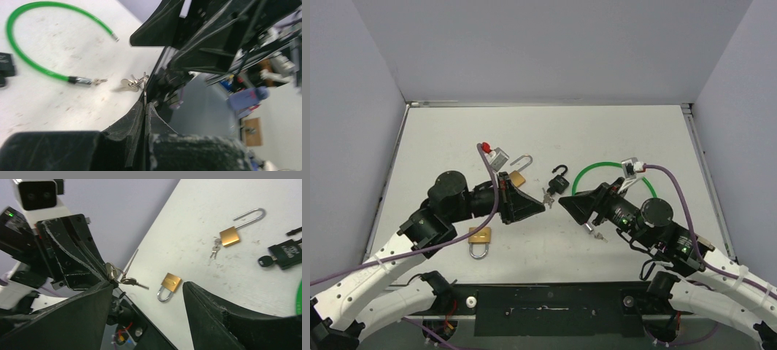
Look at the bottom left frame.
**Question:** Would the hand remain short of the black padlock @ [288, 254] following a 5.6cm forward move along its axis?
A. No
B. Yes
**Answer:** B

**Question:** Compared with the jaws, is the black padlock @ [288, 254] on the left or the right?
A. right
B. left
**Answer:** A

